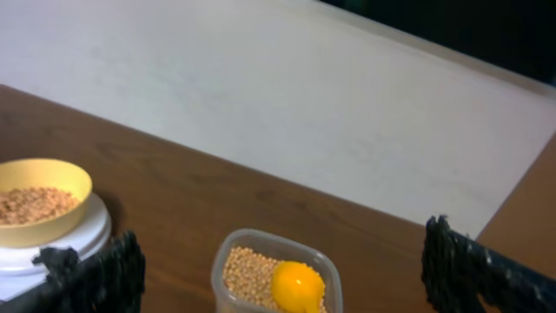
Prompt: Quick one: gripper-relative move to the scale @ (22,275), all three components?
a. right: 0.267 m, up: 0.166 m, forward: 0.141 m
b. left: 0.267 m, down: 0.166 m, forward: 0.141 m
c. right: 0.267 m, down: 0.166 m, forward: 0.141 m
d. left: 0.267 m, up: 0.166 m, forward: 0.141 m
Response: b

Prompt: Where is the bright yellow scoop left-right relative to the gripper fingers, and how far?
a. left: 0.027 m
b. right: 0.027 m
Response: b

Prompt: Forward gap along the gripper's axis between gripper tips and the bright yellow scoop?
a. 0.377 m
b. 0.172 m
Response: b

